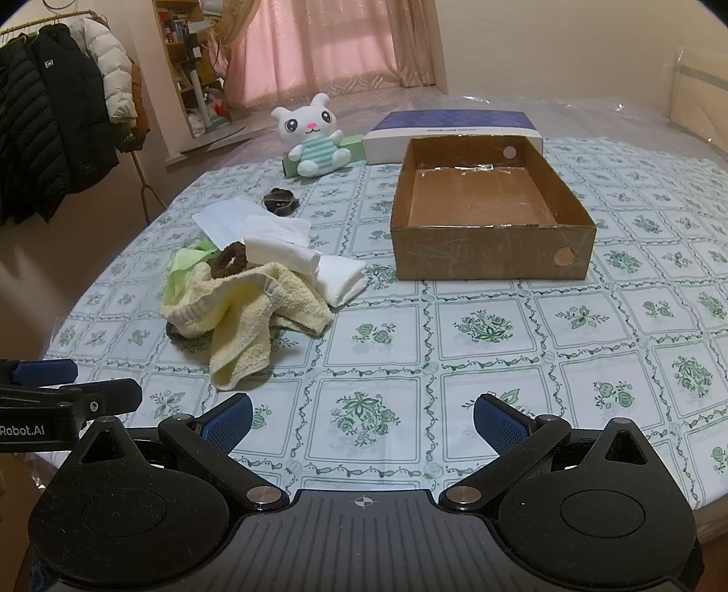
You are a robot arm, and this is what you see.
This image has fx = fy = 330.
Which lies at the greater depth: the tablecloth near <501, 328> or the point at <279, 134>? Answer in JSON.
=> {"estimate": "point at <279, 134>"}
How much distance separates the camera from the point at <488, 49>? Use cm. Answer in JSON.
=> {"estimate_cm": 103}
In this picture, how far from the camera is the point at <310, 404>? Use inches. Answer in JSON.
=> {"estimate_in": 11}
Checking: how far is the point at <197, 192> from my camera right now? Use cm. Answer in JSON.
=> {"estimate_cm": 73}
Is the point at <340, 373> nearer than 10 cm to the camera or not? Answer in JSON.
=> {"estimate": false}
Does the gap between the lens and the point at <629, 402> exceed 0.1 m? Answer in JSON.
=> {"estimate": true}
